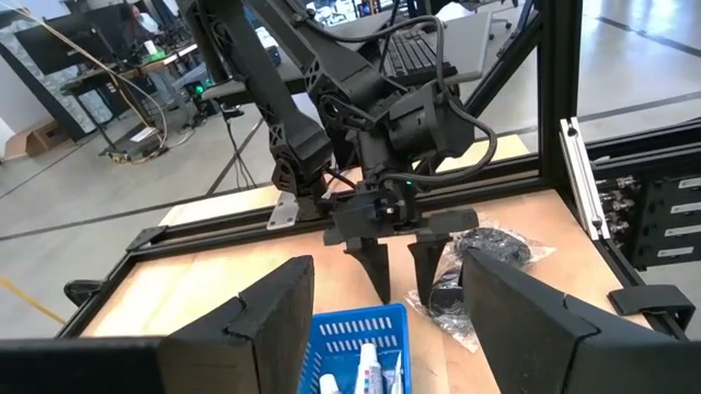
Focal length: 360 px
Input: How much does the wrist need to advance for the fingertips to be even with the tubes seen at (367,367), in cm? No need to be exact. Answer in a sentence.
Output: The forward distance from the fingertips along the gripper's axis to the tubes seen at (367,367) is 17 cm.
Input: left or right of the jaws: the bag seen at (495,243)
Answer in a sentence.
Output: To reach the bag seen at (495,243), the hand has to go right.
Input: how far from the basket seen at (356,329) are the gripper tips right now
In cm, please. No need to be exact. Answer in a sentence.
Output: The basket seen at (356,329) lies roughly 27 cm from the fingertips.
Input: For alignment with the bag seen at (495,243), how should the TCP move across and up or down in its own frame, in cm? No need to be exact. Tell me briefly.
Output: You'd move 16 cm to the right and 14 cm down.
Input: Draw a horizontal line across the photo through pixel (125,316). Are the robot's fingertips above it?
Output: Yes.
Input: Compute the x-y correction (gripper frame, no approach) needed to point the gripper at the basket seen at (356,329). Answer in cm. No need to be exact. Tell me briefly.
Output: Shift 1 cm to the left and 19 cm down.
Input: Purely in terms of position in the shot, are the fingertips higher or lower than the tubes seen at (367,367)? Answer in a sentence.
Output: In the shot, the fingertips appear higher than the tubes seen at (367,367).
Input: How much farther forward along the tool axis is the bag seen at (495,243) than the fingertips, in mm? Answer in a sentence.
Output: The bag seen at (495,243) lies ahead of the gripper tips, along the gripper axis, by 292 mm.
